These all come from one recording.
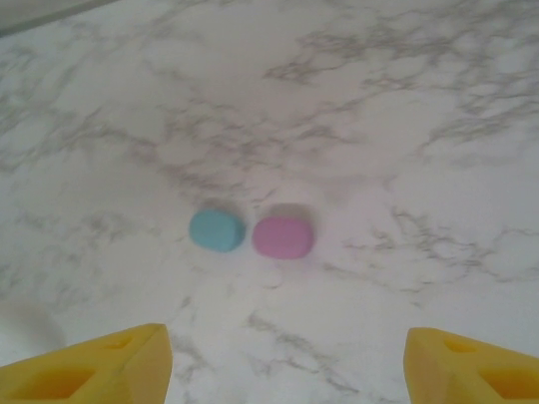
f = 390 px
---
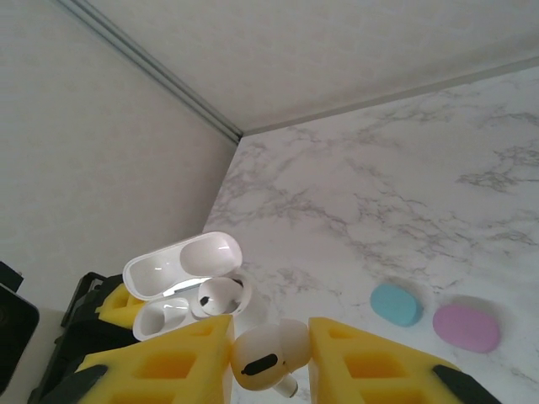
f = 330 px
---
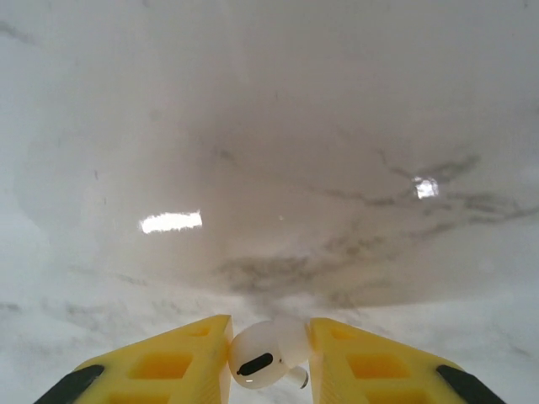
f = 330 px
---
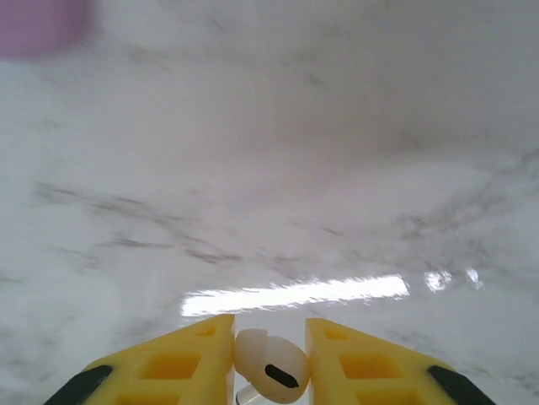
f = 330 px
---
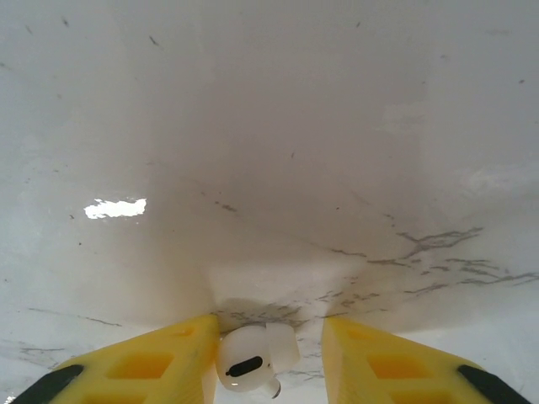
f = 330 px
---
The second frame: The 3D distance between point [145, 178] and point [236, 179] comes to 21 cm.
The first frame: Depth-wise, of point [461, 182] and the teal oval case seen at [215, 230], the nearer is point [461, 182].
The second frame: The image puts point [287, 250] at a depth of 58 cm.
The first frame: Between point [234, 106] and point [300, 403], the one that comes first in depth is point [300, 403].
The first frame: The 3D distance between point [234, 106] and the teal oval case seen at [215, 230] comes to 15 cm.
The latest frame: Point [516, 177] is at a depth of 7 cm.
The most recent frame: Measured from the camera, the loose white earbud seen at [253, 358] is 8 cm away.
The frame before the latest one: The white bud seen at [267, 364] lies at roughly 8 cm from the camera.
